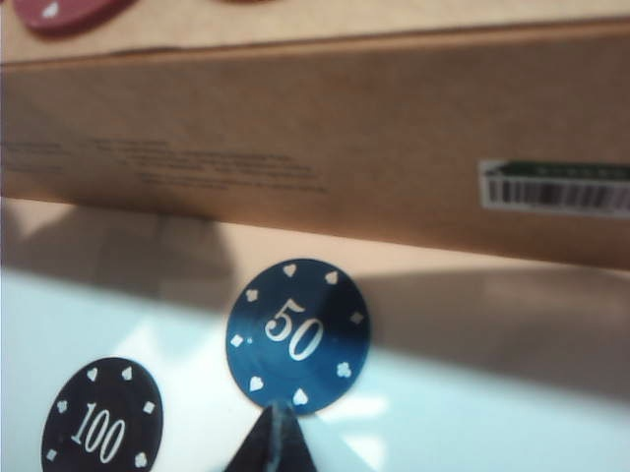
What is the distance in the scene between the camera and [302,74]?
0.06m

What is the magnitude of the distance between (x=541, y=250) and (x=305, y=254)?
57 mm

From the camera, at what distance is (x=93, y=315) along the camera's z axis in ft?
0.45

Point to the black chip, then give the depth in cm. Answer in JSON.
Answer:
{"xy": [101, 426], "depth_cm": 12.1}

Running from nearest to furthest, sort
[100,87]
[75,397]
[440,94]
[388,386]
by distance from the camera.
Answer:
[440,94] → [100,87] → [388,386] → [75,397]

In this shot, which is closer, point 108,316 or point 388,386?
point 388,386

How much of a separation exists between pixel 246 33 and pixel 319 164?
0.096 feet

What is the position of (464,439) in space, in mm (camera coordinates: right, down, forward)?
(29, 42, 92)

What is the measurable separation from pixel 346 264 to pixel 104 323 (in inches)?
3.01

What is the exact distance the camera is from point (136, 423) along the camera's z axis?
0.12 metres

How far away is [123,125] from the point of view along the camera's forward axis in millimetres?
90

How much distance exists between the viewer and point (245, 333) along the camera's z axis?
0.12m

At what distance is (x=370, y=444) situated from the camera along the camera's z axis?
0.322 feet

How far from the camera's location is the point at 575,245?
88 mm

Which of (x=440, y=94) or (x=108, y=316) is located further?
(x=108, y=316)

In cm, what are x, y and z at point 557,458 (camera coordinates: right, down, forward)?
(4.5, 4.3, 8.6)

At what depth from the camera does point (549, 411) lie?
8.9 centimetres

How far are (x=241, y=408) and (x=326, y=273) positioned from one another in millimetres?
39
